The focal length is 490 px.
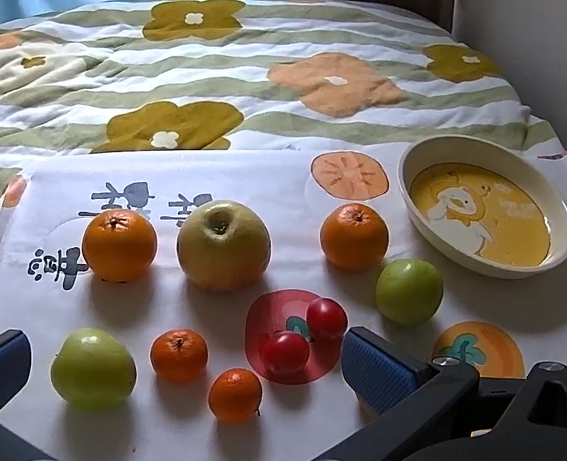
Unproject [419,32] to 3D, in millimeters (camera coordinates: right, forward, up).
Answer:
(425, 1324, 574)

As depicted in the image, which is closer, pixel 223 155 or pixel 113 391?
pixel 113 391

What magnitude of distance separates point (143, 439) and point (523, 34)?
141.8 centimetres

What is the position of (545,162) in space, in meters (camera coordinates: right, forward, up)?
(0.358, 0.581, 0.087)

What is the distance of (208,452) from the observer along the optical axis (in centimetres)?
29.5

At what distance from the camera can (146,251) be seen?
377 mm

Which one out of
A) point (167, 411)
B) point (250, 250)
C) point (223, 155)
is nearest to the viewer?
point (167, 411)

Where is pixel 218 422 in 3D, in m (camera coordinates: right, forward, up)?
(-0.040, 0.311, -0.131)

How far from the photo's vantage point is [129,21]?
3.998 feet

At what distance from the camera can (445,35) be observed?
134.6 centimetres

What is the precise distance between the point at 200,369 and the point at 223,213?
0.119m

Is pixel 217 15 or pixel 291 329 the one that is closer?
pixel 291 329

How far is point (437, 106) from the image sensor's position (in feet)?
3.339

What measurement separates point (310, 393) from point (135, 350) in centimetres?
13.3

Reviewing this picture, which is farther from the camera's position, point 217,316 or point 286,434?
point 217,316

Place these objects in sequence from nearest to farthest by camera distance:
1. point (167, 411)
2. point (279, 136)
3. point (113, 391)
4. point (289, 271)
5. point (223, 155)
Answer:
point (113, 391) < point (167, 411) < point (289, 271) < point (223, 155) < point (279, 136)

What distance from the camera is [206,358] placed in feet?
1.079

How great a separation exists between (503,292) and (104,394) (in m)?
0.350

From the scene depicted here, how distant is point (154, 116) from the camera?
2.943 ft

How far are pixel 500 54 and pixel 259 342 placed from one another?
137.3 cm

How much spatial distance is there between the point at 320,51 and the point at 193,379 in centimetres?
100.3

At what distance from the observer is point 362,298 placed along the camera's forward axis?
1.318 feet

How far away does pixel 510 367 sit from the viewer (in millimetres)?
362
